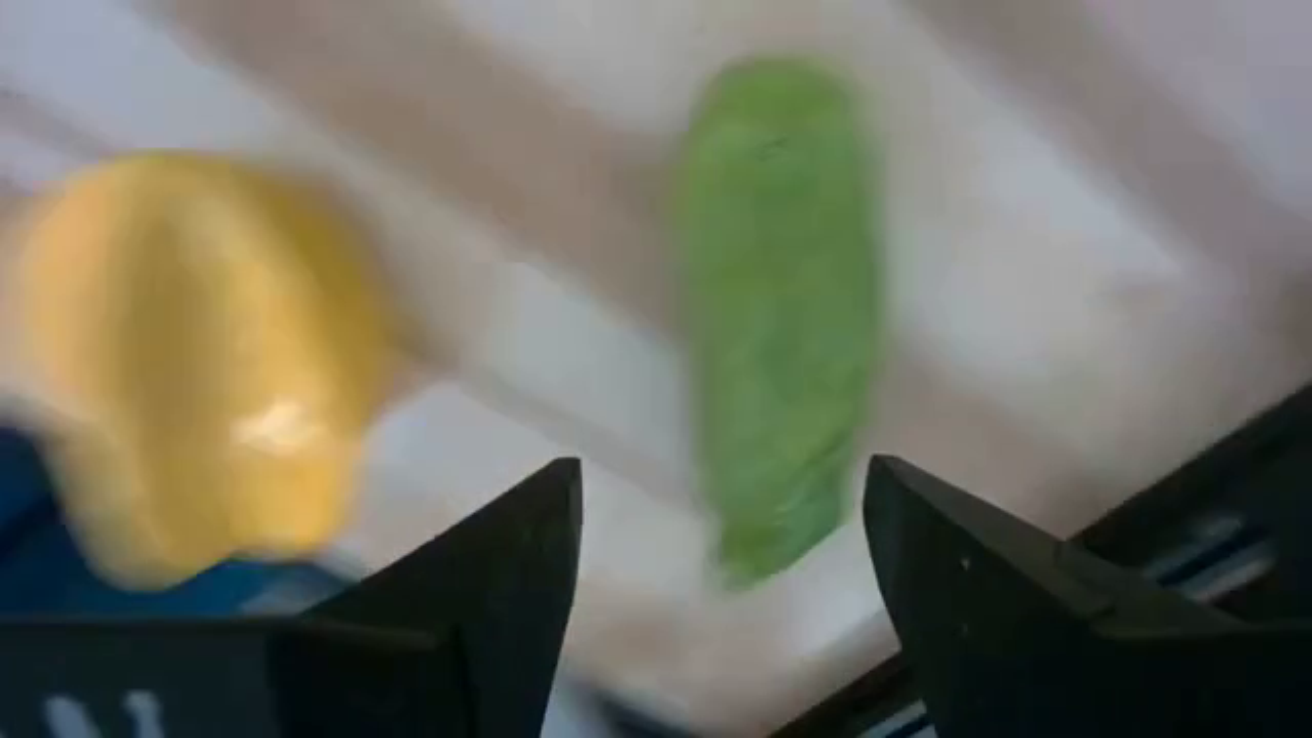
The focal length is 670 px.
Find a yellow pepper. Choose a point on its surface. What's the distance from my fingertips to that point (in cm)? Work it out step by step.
Where the fingertips would meet: at (729, 486), depth ≈ 10.9 cm
Yellow pepper: at (195, 359), depth ≈ 13.9 cm
Ahead = object depth − fingertip depth = 13.9 − 10.9 = 3.0 cm
Right of the fingertips ≈ -11.0 cm
Down from the fingertips ≈ -2.1 cm
Distance = √(ahead² + right² + down²) = √(3.0² + (-11.0)² + (-2.1)²) = 11.6 cm
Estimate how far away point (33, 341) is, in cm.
13.8
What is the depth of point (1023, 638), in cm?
6.7
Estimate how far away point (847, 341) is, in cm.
15.6
